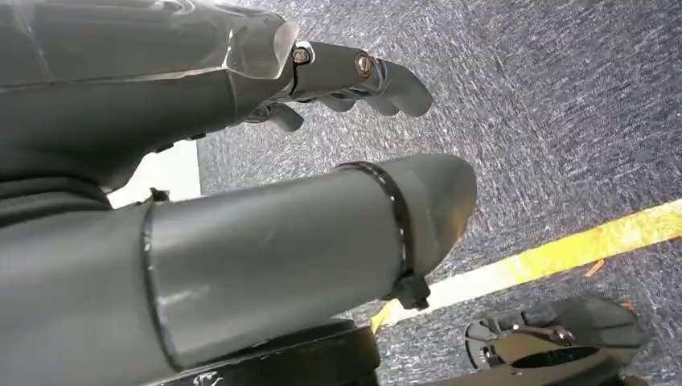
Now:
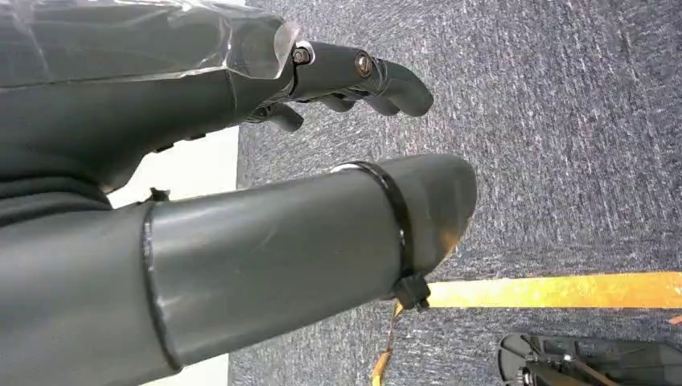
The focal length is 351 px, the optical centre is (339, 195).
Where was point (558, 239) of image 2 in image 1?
[490, 229]
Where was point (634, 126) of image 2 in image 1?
[521, 125]
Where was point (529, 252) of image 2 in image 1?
[471, 247]
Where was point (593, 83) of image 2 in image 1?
[485, 97]
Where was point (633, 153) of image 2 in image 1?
[526, 146]
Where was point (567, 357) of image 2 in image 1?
[516, 326]
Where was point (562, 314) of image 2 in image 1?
[509, 294]
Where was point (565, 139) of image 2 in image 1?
[475, 145]
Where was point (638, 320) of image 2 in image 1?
[564, 281]
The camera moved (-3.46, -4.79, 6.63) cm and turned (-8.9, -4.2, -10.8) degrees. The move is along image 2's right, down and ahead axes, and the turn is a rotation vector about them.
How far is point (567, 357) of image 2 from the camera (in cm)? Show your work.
Match in image 1: (516, 326)
Lens distortion: small
Corrected for the turn = (516, 326) rotated by (8.9, 4.2, 10.8) degrees = (516, 303)
Disparity in y = 303 - 357 = -54 px
Pixels from centre = 303 - 195 = 108 px
Depth = (focal length · move down - pixels from centre · move ahead) / disparity = (351 · (-4.79) - 108 · 6.63) / (-54) = (-1681.29 - 716.04) / (-54) = -2397.33 / (-54) = 44.4 cm
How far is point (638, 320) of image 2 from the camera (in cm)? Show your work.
Match in image 1: (564, 281)
Lens distortion: small
Corrected for the turn = (564, 281) rotated by (8.9, 4.2, 10.8) degrees = (577, 271)
Disparity in x = 577 - 638 = -61 px
Pixels from centre = 577 - 339 = 238 px
Depth = (focal length · move right - pixels from centre · move ahead) / disparity = (351 · (-3.46) - 238 · 6.63) / (-61) = (-1214.46 - 1577.94) / (-61) = -2792.4 / (-61) = 45.8 cm
